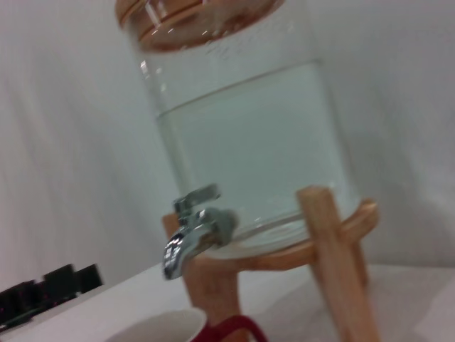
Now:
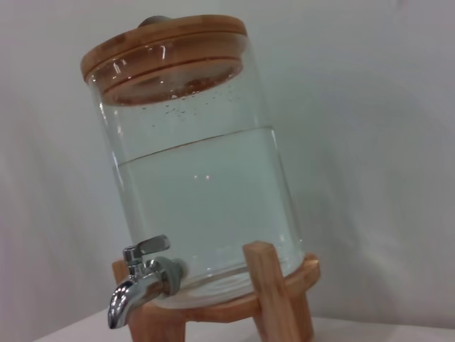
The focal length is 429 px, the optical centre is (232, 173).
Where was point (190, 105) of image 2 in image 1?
[232, 43]
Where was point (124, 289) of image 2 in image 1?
[177, 241]
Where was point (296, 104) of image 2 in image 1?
[345, 39]
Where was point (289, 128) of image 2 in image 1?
[337, 67]
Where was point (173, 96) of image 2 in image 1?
[215, 36]
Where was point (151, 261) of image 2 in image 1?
[200, 213]
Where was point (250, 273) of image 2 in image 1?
[305, 220]
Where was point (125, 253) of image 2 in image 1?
[175, 205]
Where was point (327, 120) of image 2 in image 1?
[380, 54]
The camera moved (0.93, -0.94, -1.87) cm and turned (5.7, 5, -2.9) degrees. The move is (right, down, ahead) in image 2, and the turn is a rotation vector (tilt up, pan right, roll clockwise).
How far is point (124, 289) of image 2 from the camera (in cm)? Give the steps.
In image 1: (177, 241)
Lens distortion: small
Corrected for the turn = (177, 241) rotated by (-5.7, -5, 2.9) degrees = (132, 283)
Shift in x = 132 - 124 = 8 px, too small to triangulate
Depth by eye ≈ 32.2 cm
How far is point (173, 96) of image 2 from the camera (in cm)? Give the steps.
In image 1: (215, 36)
Lens distortion: small
Corrected for the turn = (215, 36) rotated by (-5.7, -5, 2.9) degrees = (184, 79)
Shift in y = 79 - 96 = -17 px
Pixels from centre = 79 - 173 = -94 px
Depth = (focal length · move down - pixels from centre · move ahead) / shift = (429 · (-0.94) - (-94) · (-1.87)) / (-17) = (-403.26 - 175.78) / (-17) = -579.04 / (-17) = 34.1 cm
